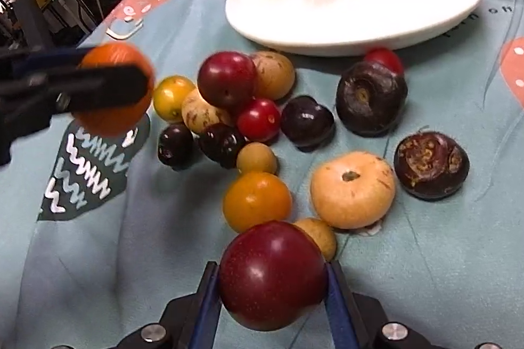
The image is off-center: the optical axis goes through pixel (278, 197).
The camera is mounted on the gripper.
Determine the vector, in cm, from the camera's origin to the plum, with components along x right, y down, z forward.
(-0.1, 2.7, 10.0)
